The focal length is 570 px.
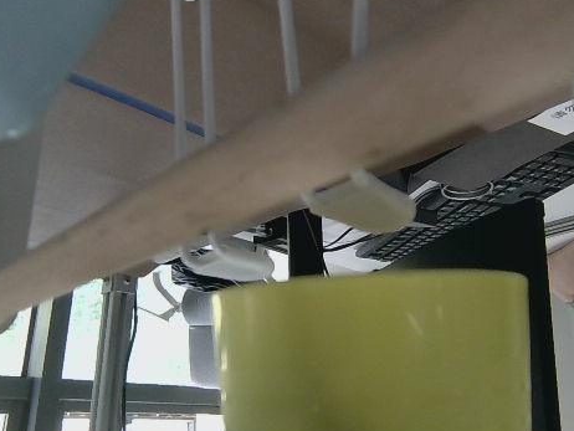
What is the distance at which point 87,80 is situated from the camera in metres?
0.36

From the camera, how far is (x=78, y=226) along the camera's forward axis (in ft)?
0.40

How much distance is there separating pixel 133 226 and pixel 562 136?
1.547 feet

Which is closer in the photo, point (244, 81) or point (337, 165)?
point (337, 165)

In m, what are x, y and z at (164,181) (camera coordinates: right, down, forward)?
(-0.020, -0.006, 0.096)

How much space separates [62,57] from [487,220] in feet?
1.45

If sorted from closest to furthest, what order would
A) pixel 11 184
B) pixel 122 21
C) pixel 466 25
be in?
1. pixel 466 25
2. pixel 11 184
3. pixel 122 21

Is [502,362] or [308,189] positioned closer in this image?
[308,189]

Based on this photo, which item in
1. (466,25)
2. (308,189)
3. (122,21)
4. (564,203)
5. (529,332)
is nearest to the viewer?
(466,25)

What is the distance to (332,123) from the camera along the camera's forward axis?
7.0 centimetres

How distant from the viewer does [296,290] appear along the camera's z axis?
0.11 metres

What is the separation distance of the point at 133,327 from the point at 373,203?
0.66 metres

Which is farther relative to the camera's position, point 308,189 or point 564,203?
point 564,203

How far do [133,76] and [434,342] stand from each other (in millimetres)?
299

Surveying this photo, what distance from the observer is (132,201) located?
10.4cm

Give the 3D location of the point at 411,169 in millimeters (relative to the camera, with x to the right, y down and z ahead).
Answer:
(124, -46, 565)

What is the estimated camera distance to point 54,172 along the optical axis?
483 mm

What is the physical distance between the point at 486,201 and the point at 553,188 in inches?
3.29

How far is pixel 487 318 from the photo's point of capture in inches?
4.41

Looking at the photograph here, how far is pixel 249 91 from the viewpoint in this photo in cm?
37.1

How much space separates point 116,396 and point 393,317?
663mm

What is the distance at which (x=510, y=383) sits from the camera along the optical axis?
0.379ft

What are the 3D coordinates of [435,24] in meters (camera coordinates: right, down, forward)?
(0.016, -0.020, 0.060)
